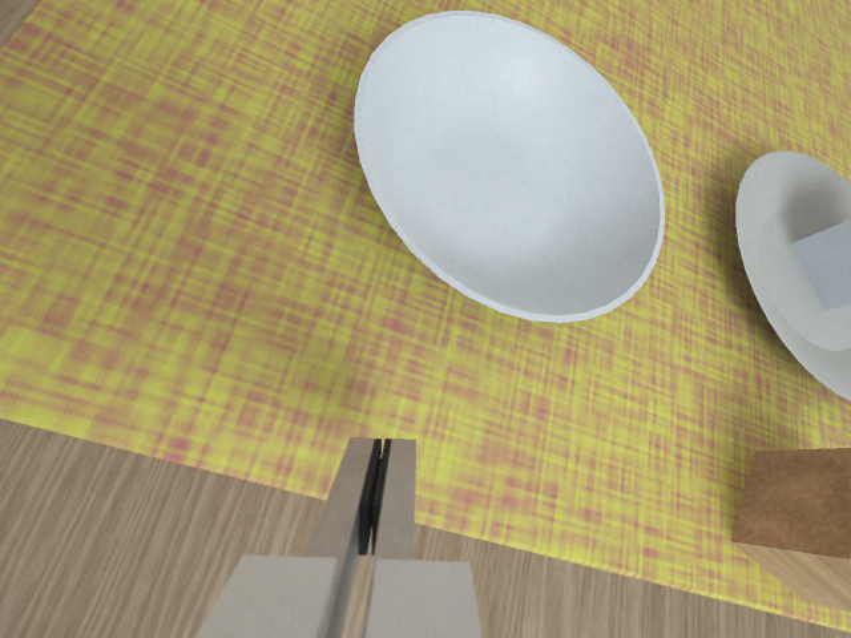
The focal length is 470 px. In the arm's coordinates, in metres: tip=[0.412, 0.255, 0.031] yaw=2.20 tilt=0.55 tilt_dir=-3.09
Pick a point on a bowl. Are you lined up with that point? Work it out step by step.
Bowl: pixel (509, 166)
Where the gripper would land: (364, 459)
Offset right in the image ≈ 0.066 m
Offset up in the image ≈ 0.154 m
Image right, in the arm's axes = (cos(yaw), sin(yaw)) = (cos(2.20), sin(2.20)) = (-0.589, 0.808)
Image up, in the arm's axes = (-sin(yaw), cos(yaw)) = (-0.808, -0.589)
Move = offset right × image right + offset up × image up = 0.066 × (-0.589, 0.808) + 0.154 × (-0.808, -0.589) = (-0.163, -0.037) m
Goal = tip + move = (0.412, 0.255) + (-0.163, -0.037) = (0.249, 0.218) m
Length of the move = √((-0.163)² + (-0.037)²) = 0.167 m
Lined up (within 0.02 m)? 0.167 ≥ 0.02, so no
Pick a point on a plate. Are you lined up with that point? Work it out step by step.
Plate: pixel (777, 275)
Where the gripper would land: (364, 459)
Offset right in the image ≈ 0.263 m
Offset up in the image ≈ 0.127 m
Image right, in the arm's axes = (cos(yaw), sin(yaw)) = (cos(2.20), sin(2.20)) = (-0.589, 0.808)
Image up, in the arm's axes = (-sin(yaw), cos(yaw)) = (-0.808, -0.589)
Move = offset right × image right + offset up × image up = 0.263 × (-0.589, 0.808) + 0.127 × (-0.808, -0.589) = (-0.258, 0.138) m
Goal = tip + move = (0.412, 0.255) + (-0.258, 0.138) = (0.154, 0.393) m
Length of the move = √((-0.258)² + 0.138²) = 0.293 m
Lined up (within 0.02 m)? 0.293 ≥ 0.02, so no
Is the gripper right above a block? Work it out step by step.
Block: pixel (801, 521)
Where the gripper would land: (364, 459)
Offset right in the image ≈ 0.198 m
Offset up in the image ≈ -0.019 m
Image right, in the arm's axes = (cos(yaw), sin(yaw)) = (cos(2.20), sin(2.20)) = (-0.589, 0.808)
Image up, in the arm's axes = (-sin(yaw), cos(yaw)) = (-0.808, -0.589)
Move = offset right × image right + offset up × image up = 0.198 × (-0.589, 0.808) + (-0.019) × (-0.808, -0.589) = (-0.101, 0.171) m
Goal = tip + move = (0.412, 0.255) + (-0.101, 0.171) = (0.311, 0.426) m
Length of the move = √((-0.101)² + 0.171²) = 0.199 m
Lined up (within 0.02 m)? 0.199 ≥ 0.02, so no
